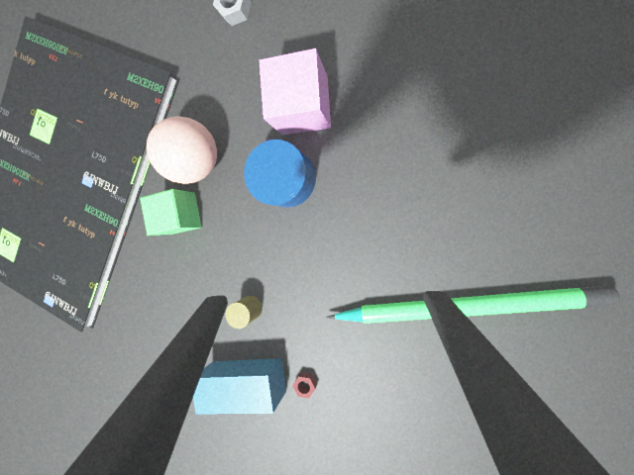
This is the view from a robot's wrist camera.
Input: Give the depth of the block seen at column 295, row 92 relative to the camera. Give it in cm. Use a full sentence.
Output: The distance from the camera to the block seen at column 295, row 92 is 16.4 cm.
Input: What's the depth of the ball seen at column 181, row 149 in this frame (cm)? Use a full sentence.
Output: Measured from the camera, the ball seen at column 181, row 149 is 17.5 cm away.
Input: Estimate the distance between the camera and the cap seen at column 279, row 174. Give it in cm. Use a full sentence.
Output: The distance from the camera to the cap seen at column 279, row 174 is 17.4 cm.
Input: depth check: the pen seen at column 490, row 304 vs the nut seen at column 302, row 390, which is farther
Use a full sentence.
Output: Of the pen seen at column 490, row 304 and the nut seen at column 302, row 390, the more distant from the viewpoint is the nut.
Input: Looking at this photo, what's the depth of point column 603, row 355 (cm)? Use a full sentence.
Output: By my estimate, point column 603, row 355 is 16.5 cm from the camera.
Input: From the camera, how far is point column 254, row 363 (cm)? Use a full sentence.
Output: The camera sees point column 254, row 363 at a depth of 20.3 cm.
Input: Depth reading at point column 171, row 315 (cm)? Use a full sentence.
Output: The depth of point column 171, row 315 is 22.3 cm.
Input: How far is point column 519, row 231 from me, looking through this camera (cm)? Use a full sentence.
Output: From the lens, point column 519, row 231 is about 17.1 cm away.
